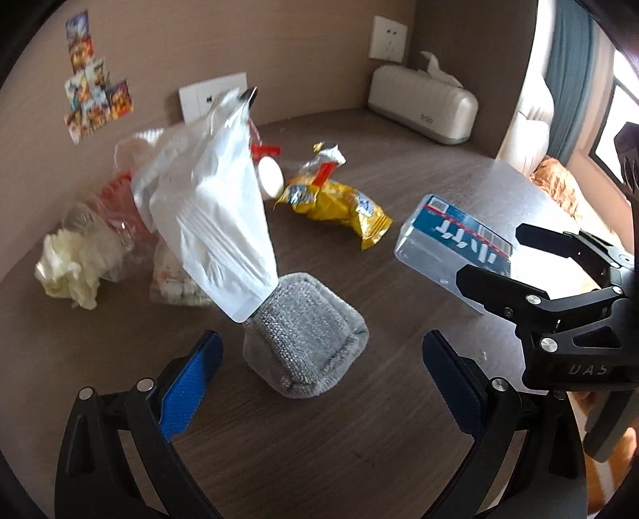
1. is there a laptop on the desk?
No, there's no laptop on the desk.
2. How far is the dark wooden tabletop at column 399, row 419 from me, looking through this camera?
about 10.1 centimetres
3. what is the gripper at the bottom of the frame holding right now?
Nothing, its jaws are open and empty.
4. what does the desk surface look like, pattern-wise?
It has a dark brown wood-grain pattern.
